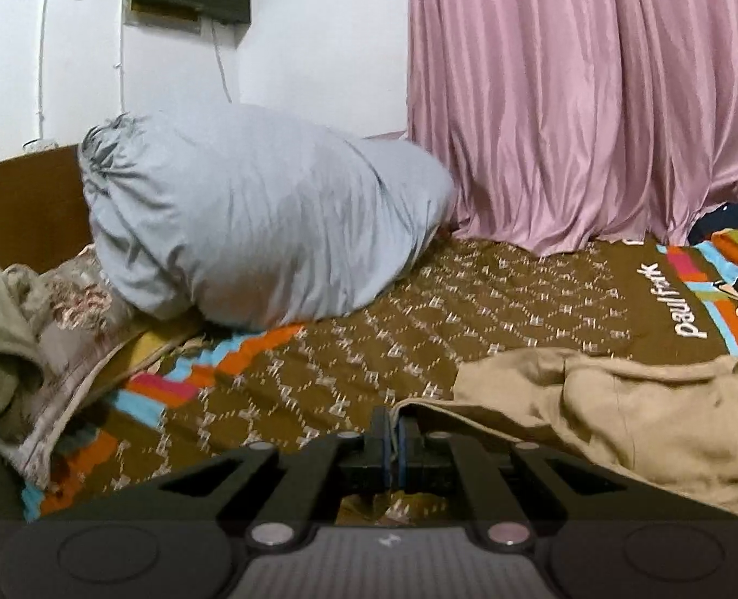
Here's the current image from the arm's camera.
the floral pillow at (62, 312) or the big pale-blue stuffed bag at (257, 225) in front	floral pillow
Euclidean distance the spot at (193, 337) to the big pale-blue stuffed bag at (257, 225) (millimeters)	302
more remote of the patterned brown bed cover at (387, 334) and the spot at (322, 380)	patterned brown bed cover at (387, 334)
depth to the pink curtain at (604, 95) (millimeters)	1080
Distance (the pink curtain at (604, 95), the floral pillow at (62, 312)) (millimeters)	1590
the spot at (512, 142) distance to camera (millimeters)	1280
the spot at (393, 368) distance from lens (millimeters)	643
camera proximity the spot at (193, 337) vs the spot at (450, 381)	spot at (450, 381)
